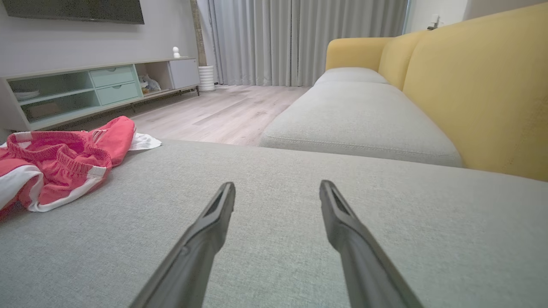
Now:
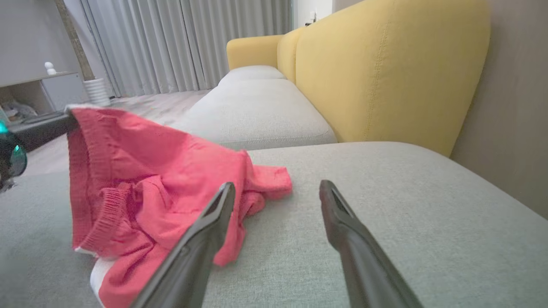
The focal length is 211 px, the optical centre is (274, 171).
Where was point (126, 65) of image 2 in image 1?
[233, 56]
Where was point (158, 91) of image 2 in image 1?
[254, 83]
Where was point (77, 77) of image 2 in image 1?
[194, 62]
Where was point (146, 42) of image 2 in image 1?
[254, 37]
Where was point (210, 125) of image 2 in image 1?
[319, 123]
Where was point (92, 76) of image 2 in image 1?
[205, 63]
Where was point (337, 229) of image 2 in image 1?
on the gripper
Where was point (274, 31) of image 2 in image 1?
[380, 34]
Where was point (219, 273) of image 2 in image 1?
hidden
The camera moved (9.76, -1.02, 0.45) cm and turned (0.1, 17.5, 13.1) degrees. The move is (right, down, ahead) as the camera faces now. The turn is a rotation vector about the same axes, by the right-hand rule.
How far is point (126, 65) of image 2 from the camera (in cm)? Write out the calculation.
Same point in image 1: (233, 56)
Lens distortion: small
Without the rotation = (233, 56) rotated by (-0.1, -17.5, -13.1) degrees = (130, 63)
Shift in x = 130 - 126 = 4 px, too small to triangulate
Depth ≈ 319.9 cm
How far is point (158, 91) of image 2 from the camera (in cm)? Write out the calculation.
Same point in image 1: (254, 83)
Lens distortion: small
Without the rotation = (254, 83) rotated by (-0.1, -17.5, -13.1) degrees = (163, 90)
Shift in x = 163 - 158 = 5 px, too small to triangulate
Depth ≈ 342.1 cm
